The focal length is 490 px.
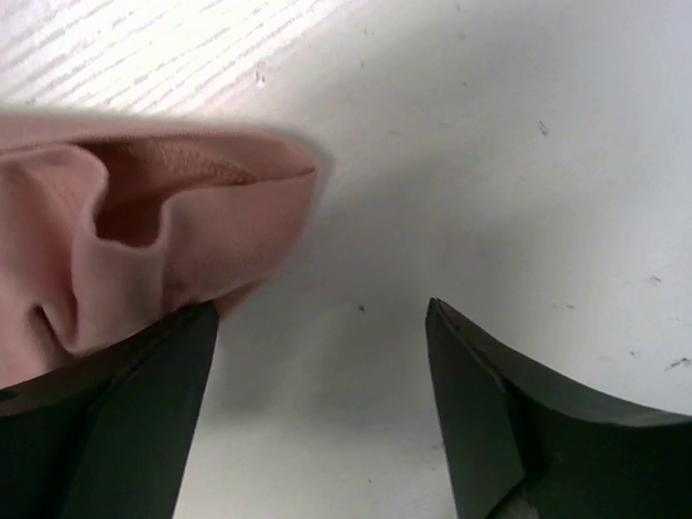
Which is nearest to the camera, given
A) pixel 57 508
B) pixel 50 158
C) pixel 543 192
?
pixel 57 508

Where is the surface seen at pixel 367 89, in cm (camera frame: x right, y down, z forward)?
(0.6, -4.5, 13.1)

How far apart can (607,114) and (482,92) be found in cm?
3.7

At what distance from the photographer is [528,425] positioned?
0.071 m

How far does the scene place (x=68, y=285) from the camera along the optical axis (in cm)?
12.7

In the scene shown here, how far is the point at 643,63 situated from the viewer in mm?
134

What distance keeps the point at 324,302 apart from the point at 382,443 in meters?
0.060

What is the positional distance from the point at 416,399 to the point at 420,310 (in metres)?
0.035

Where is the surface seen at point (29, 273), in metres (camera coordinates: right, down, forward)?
(-0.080, 0.004, 0.122)

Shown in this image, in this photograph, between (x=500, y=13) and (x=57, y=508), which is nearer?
(x=57, y=508)

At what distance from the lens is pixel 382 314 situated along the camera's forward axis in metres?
0.156

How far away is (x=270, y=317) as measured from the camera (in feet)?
0.505

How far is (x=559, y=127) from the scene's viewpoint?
13.8 cm

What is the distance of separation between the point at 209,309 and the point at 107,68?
69mm

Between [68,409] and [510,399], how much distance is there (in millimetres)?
67

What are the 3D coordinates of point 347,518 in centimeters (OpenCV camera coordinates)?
(0.1, 10.0, 18.8)

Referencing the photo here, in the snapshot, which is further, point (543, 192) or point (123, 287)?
point (543, 192)

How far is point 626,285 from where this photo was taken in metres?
0.159

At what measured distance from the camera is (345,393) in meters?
0.166

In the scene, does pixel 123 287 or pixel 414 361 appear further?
pixel 414 361

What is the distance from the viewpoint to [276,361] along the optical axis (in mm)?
160

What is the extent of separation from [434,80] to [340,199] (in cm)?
4.1

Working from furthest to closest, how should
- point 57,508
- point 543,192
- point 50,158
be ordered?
1. point 543,192
2. point 50,158
3. point 57,508
